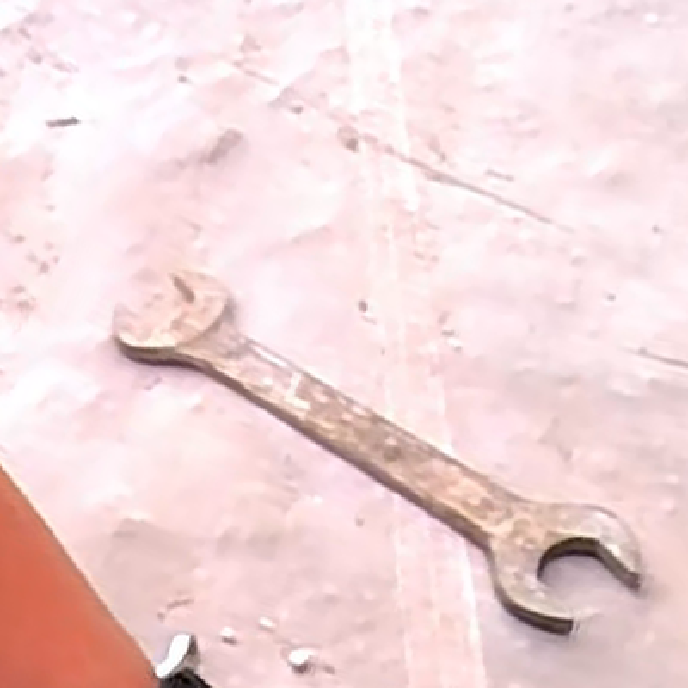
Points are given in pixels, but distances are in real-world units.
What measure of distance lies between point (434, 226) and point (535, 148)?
8.4 centimetres

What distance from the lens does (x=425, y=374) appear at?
0.642 metres

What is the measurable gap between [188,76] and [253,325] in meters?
0.204

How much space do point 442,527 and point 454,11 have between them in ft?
1.254

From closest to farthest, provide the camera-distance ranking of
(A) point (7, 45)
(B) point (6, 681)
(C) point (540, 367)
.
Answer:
(B) point (6, 681)
(C) point (540, 367)
(A) point (7, 45)

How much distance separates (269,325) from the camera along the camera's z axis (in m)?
0.672

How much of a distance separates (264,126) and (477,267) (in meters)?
0.168

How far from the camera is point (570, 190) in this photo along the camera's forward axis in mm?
722

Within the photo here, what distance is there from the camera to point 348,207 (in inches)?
28.65

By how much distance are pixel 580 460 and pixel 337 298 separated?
0.151m

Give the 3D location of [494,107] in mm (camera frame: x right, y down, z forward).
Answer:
(85, -133, 765)

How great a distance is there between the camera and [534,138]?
75.5 centimetres

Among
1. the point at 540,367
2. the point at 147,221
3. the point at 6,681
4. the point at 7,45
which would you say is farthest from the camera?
the point at 7,45

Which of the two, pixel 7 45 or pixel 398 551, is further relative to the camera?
pixel 7 45

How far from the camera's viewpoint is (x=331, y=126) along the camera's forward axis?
0.771m

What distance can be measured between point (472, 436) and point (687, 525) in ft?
0.332

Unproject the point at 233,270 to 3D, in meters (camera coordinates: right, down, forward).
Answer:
(-0.057, -0.038, 0.699)

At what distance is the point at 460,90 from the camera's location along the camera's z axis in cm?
78.3

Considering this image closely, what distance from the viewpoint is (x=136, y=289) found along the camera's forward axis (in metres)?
0.685

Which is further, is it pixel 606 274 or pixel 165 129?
pixel 165 129

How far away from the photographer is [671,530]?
57.2 centimetres

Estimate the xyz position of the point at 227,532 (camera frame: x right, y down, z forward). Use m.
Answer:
(-0.049, 0.080, 0.579)
